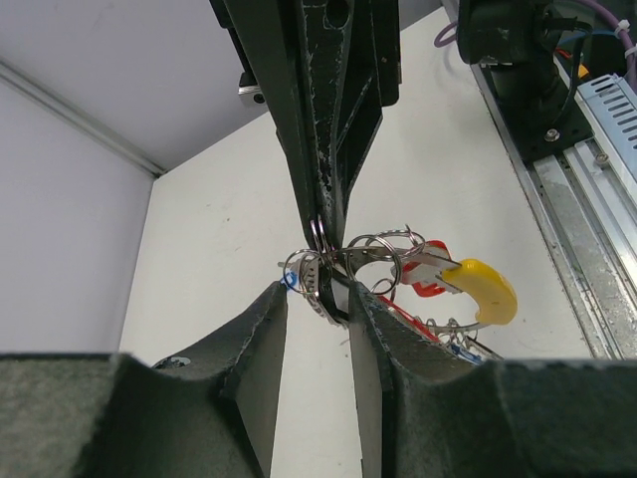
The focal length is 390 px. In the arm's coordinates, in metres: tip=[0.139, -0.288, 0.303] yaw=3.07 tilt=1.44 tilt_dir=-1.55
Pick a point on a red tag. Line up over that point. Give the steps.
Red tag: pixel (430, 290)
Going straight down, the gripper lands at: (319, 290)
Gap right in the image ≈ 0.028 m
Gap up in the image ≈ 0.011 m
Image right, in the arm's axes = (cos(yaw), sin(yaw)) = (cos(3.07), sin(3.07)) = (-0.997, 0.072)
Image up, in the arm's axes = (-sin(yaw), cos(yaw)) = (-0.072, -0.997)
Move = gap right * image right + gap up * image up = 0.028 * (-0.997, 0.072) + 0.011 * (-0.072, -0.997) = (-0.029, -0.009) m
Target = tip + move = (0.139, -0.288) + (-0.029, -0.009) = (0.110, -0.297) m
Distance to move = sqrt((-0.029)^2 + (-0.009)^2) = 0.030 m
Lined up before the move (within 0.02 m)? 0.030 >= 0.02, so no
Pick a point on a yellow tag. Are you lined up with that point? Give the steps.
Yellow tag: pixel (489, 289)
Going straight down, the gripper lands at: (319, 290)
Gap right in the image ≈ 0.053 m
Gap up in the image ≈ 0.007 m
Image right, in the arm's axes = (cos(yaw), sin(yaw)) = (cos(3.07), sin(3.07)) = (-0.997, 0.072)
Image up, in the arm's axes = (-sin(yaw), cos(yaw)) = (-0.072, -0.997)
Move = gap right * image right + gap up * image up = 0.053 * (-0.997, 0.072) + 0.007 * (-0.072, -0.997) = (-0.053, -0.003) m
Target = tip + move = (0.139, -0.288) + (-0.053, -0.003) = (0.086, -0.291) m
Distance to move = sqrt((-0.053)^2 + (-0.003)^2) = 0.053 m
Lined up (within 0.02 m)? 0.053 >= 0.02, so no
